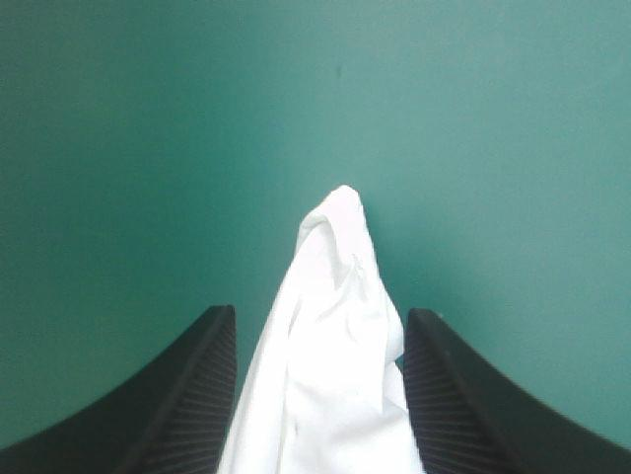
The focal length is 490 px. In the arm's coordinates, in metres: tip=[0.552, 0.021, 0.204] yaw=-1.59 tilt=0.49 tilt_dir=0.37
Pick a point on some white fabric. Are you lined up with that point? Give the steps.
White fabric: at (342, 330)
Spot straight below the gripper: (361, 305)
Offset right in the picture ≈ -0.009 m
Offset up in the picture ≈ -0.012 m
Picture right, in the arm's axes = (cos(yaw), sin(yaw)) = (cos(-1.59), sin(-1.59)) = (-0.019, -1.000)
Picture up, in the arm's axes = (-sin(yaw), cos(yaw)) = (1.000, -0.019)
Move = offset right × picture right + offset up × picture up = -0.009 × (-0.019, -1.000) + (-0.012) × (1.000, -0.019) = (-0.012, 0.009) m
Target = tip + move = (0.552, 0.021) + (-0.012, 0.009) = (0.540, 0.030) m
Length of the move = √((-0.012)² + 0.009²) = 0.015 m
Lined up (within 0.02 m)? 0.015 < 0.02, so yes
